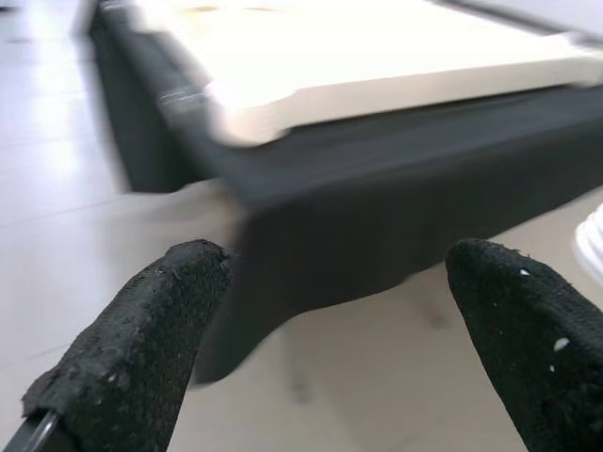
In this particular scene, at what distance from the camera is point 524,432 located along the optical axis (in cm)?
7.2

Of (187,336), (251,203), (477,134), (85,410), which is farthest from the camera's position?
(477,134)

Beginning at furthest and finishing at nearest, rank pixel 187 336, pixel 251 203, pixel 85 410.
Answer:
pixel 251 203 > pixel 187 336 > pixel 85 410

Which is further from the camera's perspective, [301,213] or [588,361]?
[301,213]

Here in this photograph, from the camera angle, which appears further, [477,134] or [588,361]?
[477,134]

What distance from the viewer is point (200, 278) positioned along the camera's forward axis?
0.086m

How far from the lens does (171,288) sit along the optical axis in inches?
2.90

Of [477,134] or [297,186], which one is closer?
[297,186]

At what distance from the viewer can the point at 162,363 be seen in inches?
2.65

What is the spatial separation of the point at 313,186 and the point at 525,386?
0.220 m

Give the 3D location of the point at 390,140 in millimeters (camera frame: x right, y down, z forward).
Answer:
(76, -80, 339)

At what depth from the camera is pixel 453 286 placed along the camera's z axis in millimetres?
101

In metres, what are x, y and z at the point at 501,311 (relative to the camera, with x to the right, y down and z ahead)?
(0.040, 0.017, 0.078)

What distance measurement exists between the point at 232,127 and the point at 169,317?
25.7 centimetres

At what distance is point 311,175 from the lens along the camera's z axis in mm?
288

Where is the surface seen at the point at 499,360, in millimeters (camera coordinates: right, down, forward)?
(41, 27, 79)

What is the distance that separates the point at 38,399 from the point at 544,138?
45.3cm

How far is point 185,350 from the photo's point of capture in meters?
0.076

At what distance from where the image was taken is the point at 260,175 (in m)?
0.284

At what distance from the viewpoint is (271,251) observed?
281 mm

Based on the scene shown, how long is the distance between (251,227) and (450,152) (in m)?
0.194

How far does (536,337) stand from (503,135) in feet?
1.176
